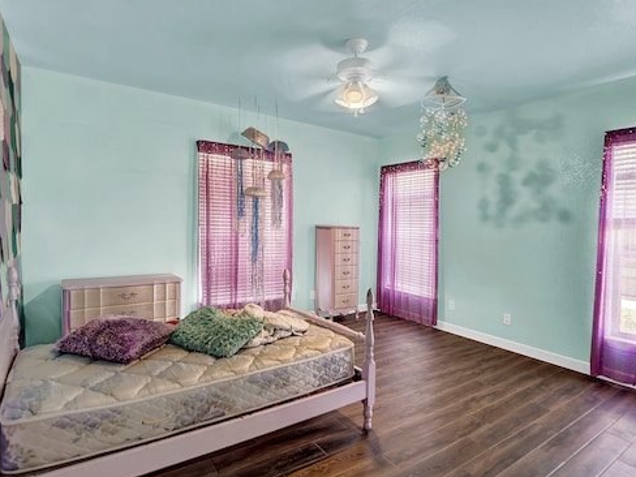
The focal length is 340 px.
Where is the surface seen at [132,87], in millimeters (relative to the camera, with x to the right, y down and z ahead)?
(-1849, -1493, 3161)

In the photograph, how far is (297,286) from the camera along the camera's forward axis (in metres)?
4.59

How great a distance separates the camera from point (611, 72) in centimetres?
300

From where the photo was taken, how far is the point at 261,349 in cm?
212

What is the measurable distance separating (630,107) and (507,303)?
6.88ft

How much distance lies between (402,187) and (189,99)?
306 centimetres

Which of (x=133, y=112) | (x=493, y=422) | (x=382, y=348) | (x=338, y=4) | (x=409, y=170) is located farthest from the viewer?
(x=409, y=170)

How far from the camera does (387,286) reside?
5.23 m

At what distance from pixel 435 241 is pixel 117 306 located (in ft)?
12.3

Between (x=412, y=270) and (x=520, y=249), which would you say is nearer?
(x=520, y=249)

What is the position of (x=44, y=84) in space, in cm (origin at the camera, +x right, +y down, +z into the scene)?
(-242, -137, 275)

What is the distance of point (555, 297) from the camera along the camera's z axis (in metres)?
3.60

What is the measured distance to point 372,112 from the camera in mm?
3995

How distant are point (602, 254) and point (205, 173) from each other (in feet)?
12.7

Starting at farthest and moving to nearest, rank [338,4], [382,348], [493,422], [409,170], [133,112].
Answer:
1. [409,170]
2. [382,348]
3. [133,112]
4. [493,422]
5. [338,4]

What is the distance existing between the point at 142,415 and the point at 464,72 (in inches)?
131

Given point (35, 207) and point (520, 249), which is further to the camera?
point (520, 249)

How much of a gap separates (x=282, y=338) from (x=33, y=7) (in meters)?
2.63

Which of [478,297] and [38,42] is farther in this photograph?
[478,297]

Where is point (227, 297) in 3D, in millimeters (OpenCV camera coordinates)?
(-1068, 684, 3873)

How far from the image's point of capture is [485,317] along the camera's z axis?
4.16m

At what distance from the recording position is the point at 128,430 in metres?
1.53

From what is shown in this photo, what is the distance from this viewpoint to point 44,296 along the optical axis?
9.39 ft
